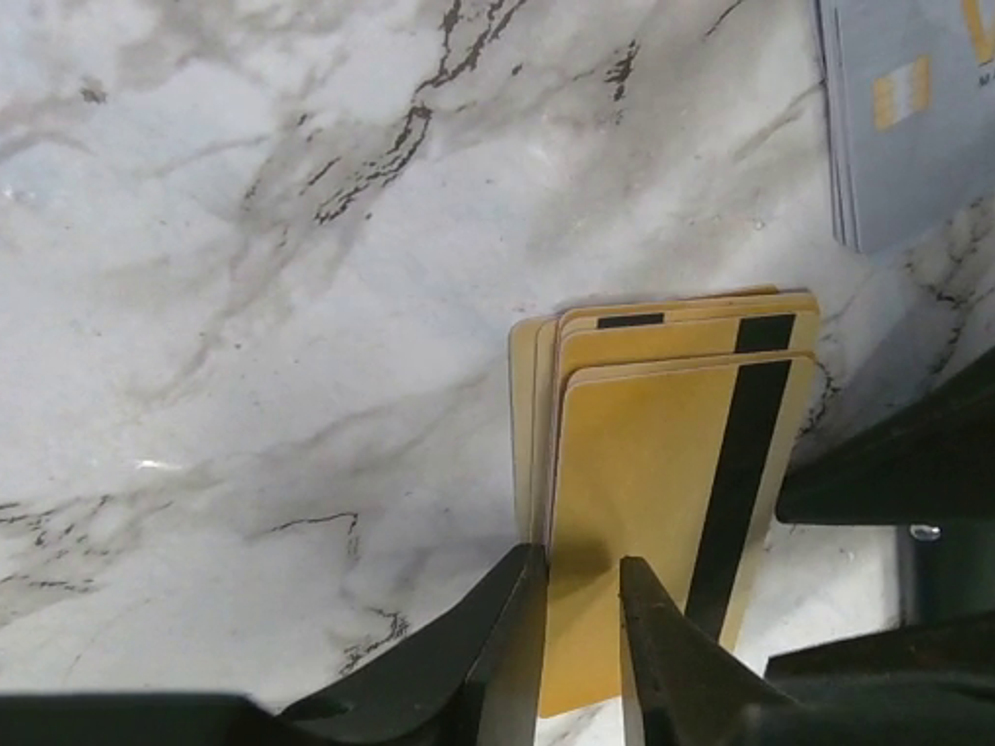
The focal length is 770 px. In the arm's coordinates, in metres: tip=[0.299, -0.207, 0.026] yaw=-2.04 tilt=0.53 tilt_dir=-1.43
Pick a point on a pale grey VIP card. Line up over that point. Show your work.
Pale grey VIP card: pixel (966, 92)
Where the gripper would land: (569, 563)
Error right in the image ≈ 0.076 m
Error up in the image ≈ 0.081 m
Image right, in the arm's axes = (cos(yaw), sin(yaw)) = (cos(-2.04), sin(-2.04)) = (-0.452, -0.892)
Image up, in the arm's axes = (-sin(yaw), cos(yaw)) = (0.892, -0.452)
Move = error right · image right + error up · image up = 0.076 · (-0.452, -0.892) + 0.081 · (0.892, -0.452) = (0.038, -0.104) m
New position = tip + move = (0.299, -0.207) + (0.038, -0.104) = (0.337, -0.311) m
Distance to move = √(0.038² + (-0.104)²) = 0.111 m
Already lined up (within 0.02 m)? 0.111 ≥ 0.02, so no
